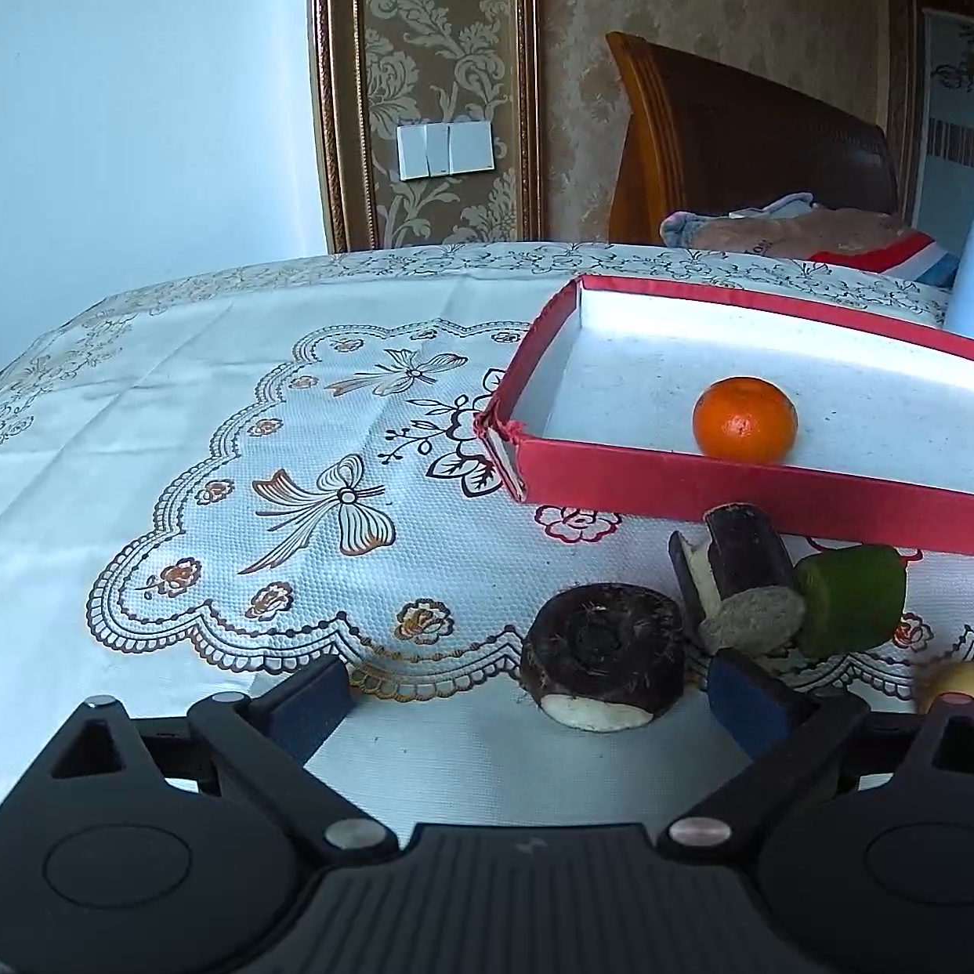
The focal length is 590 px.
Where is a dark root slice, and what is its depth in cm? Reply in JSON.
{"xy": [602, 654], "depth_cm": 13.9}
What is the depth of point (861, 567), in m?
0.15
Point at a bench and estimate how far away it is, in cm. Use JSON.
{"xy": [144, 486], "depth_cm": 23.1}
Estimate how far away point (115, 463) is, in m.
0.25
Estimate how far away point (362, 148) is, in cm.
69.9
